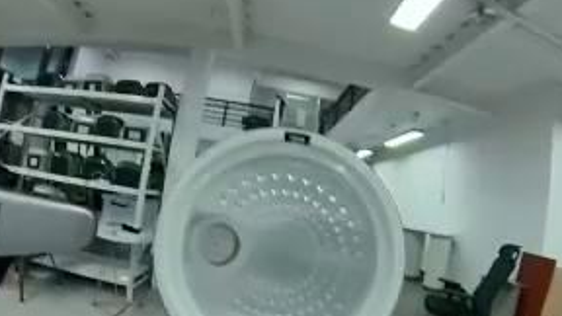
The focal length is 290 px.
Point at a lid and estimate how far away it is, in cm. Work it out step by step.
Pixel: (278, 235)
Opposite edges: (156, 236), (400, 233)
Apparent size = sqrt((400 - 156)^2 + (236 - 233)^2) = 244 px
Physical size: about 25.9 cm
Depth = focal length * physical size / apparent size = 290 * 25.9 / 244 = 30.8 cm
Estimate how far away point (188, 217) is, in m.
0.30
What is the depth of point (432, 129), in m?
4.51
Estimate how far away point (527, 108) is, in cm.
269.4
